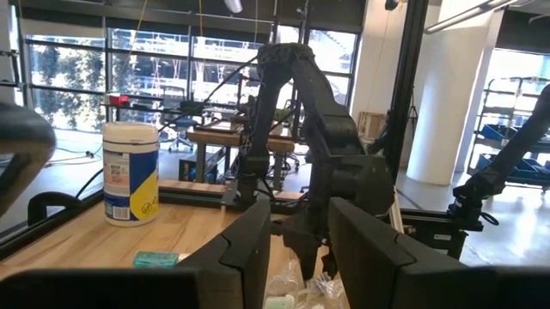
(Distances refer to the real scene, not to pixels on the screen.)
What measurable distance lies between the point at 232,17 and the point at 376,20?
2.225 m

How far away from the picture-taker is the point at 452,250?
29.25 inches

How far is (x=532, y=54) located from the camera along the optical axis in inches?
169.80

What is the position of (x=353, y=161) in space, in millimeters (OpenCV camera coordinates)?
(104, 6, 376)

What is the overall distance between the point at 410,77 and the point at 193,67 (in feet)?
13.974

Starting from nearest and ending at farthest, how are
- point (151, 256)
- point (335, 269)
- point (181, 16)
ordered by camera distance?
point (335, 269), point (151, 256), point (181, 16)

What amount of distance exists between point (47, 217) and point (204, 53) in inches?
167.97

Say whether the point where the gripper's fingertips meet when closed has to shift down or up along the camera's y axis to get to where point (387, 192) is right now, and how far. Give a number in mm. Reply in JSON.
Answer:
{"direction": "down", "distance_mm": 27}

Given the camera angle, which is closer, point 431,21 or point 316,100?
point 316,100

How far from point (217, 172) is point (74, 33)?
3.504 m

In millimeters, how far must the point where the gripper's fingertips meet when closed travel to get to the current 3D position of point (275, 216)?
624

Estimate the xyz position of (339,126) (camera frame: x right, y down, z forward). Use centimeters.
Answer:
(9.5, -4.6, 41.9)

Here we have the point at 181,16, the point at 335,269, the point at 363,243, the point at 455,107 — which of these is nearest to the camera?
the point at 363,243

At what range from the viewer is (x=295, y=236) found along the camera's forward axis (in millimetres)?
382

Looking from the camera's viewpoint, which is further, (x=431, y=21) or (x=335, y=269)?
(x=431, y=21)

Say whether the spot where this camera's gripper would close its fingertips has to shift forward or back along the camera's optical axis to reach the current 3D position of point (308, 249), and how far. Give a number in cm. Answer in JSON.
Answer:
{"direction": "forward", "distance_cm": 26.8}

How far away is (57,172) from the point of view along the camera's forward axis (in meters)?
3.268

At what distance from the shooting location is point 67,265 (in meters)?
0.441

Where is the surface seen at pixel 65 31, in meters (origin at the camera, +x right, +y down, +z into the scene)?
(-3.261, -1.947, 4.255)

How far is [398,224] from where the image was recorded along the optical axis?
66.7 cm

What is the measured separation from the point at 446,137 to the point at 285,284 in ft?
14.397

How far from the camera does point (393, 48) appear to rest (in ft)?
14.168

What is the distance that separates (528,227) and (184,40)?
5.241 m

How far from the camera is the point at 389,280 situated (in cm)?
6.3

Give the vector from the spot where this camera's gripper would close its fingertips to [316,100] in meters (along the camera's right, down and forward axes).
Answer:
(0.053, -0.108, 0.332)

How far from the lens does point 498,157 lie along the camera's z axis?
67.7 centimetres

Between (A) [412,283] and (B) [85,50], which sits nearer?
(A) [412,283]
